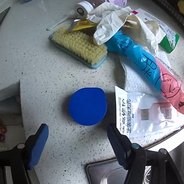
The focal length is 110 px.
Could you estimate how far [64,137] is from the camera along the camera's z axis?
0.440 feet

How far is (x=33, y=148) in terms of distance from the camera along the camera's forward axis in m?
0.063

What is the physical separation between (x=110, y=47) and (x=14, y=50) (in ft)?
0.681

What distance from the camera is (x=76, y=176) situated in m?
0.117

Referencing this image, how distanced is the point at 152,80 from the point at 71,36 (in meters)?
0.137

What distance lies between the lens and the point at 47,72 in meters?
0.160

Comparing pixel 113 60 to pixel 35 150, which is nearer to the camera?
pixel 35 150

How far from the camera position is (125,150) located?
0.222 ft

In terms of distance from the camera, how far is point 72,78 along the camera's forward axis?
0.512 feet

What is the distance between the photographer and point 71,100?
0.117 meters

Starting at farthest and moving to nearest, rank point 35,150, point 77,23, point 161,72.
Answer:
point 77,23 > point 161,72 > point 35,150

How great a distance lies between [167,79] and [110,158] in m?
0.137

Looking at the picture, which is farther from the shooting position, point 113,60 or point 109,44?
point 113,60

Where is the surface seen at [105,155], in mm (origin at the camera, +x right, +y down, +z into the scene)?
(22, 88, 126)

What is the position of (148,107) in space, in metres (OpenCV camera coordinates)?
(0.088, 0.022, 0.143)

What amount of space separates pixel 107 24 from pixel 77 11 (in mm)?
102

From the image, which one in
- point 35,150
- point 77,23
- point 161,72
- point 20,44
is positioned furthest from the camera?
point 20,44

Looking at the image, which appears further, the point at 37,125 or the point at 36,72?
the point at 36,72

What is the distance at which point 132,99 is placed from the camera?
146 millimetres

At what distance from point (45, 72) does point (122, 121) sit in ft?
0.466

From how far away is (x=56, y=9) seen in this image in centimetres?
21.2

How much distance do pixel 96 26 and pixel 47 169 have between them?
23.2 centimetres

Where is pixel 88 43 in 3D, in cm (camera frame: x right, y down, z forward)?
(-0.4, -7.1, 14.0)
